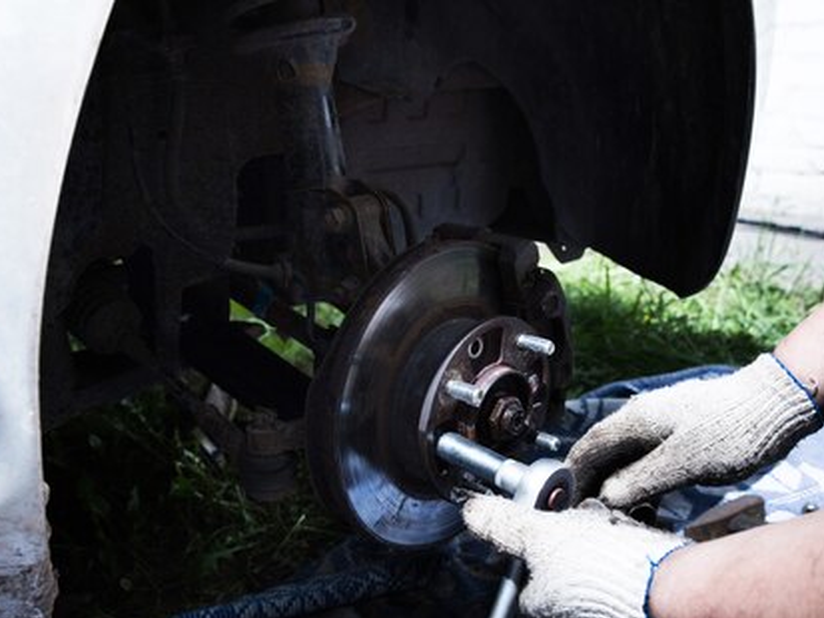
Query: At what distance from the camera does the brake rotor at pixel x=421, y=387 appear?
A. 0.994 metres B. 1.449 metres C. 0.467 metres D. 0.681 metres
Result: A
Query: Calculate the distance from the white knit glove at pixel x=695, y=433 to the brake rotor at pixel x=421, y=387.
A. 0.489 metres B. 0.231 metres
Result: B
